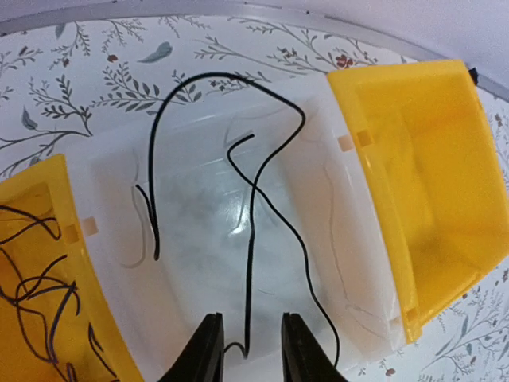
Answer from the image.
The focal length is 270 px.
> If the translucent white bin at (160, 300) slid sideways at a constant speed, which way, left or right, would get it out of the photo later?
Right.
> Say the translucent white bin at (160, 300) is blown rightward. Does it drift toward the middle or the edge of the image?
The middle.
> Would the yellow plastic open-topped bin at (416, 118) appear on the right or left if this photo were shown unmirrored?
Right.
